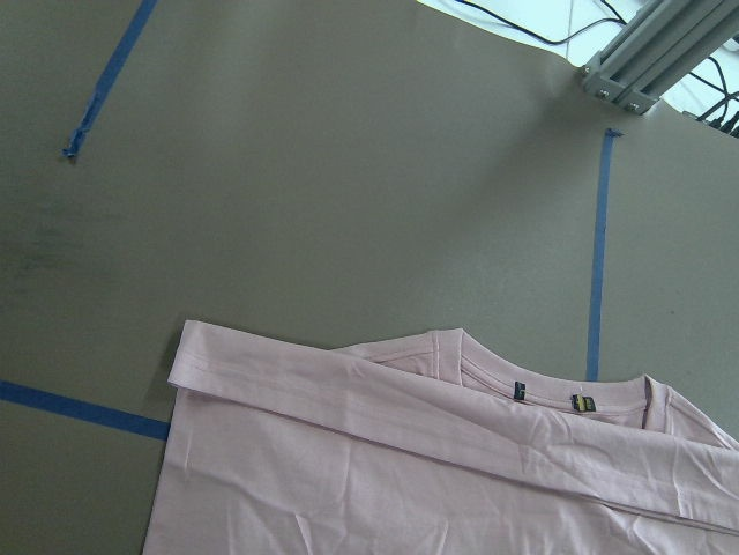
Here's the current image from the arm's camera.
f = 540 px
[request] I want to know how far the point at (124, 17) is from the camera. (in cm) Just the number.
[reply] 39.7
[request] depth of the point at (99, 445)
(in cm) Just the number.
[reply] 30.4
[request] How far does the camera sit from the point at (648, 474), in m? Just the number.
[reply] 0.390
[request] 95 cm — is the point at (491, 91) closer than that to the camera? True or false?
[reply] True
